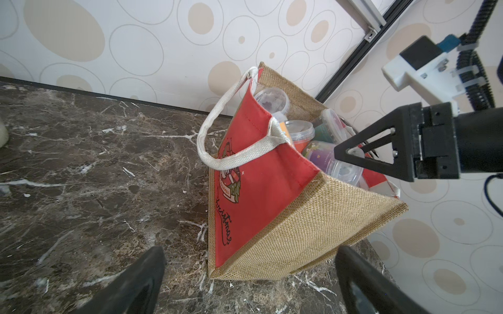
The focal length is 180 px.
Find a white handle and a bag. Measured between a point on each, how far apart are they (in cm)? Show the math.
White handle: pixel (266, 144), depth ≈ 19.0 cm
Bag: pixel (285, 213), depth ≈ 18.5 cm
Offset in the image plane ≈ 7.1 cm
Depth offset = 19.0 - 18.5 = 0.5 cm
Straight-line distance = √(offset in the image plane² + depth offset²) = √(7.1² + 0.5²) = 7.1 cm
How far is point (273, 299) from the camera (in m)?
0.314
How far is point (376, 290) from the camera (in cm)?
6.6
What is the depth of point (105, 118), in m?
0.365
